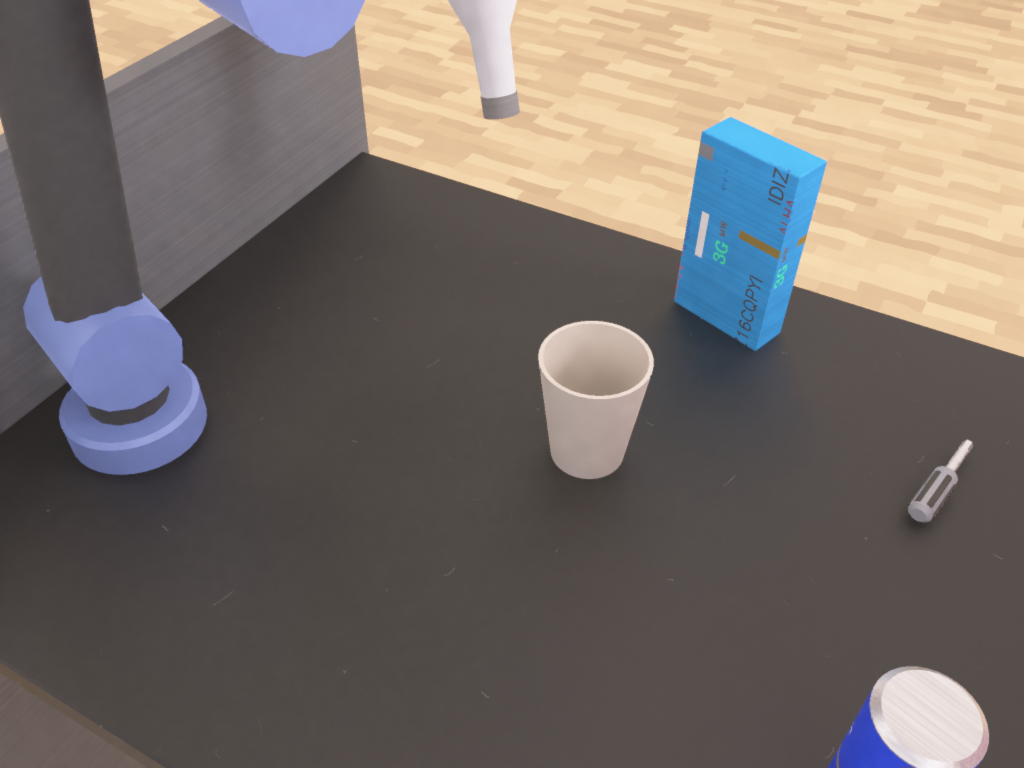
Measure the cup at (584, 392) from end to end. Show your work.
Actual size ≈ 11.4 cm
Edges: (560, 467), (608, 323)
Size in pixels = √((608 − 560)² + (467 − 323)²) = 152 px
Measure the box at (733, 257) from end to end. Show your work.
Actual size ≈ 17.5 cm
Edges: (715, 326), (768, 134)
Size in pixels = √((768 − 715)² + (326 − 134)²) = 199 px
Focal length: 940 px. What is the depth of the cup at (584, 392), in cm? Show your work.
Depth = focal length × actual size ÷ size in pixels = 940 × 11.4 ÷ 152 = 70.5 cm
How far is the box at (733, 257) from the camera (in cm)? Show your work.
Depth = focal length × actual size ÷ size in pixels = 940 × 17.5 ÷ 199 = 82.7 cm
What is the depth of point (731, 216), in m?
0.758
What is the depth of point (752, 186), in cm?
72.7
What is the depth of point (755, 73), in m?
2.976
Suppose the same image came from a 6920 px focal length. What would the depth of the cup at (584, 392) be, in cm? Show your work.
Depth = focal length × actual size ÷ size in pixels = 6920 × 11.4 ÷ 152 = 519.0 cm
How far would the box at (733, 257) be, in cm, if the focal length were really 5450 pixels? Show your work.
Depth = focal length × actual size ÷ size in pixels = 5450 × 17.5 ÷ 199 = 479.3 cm
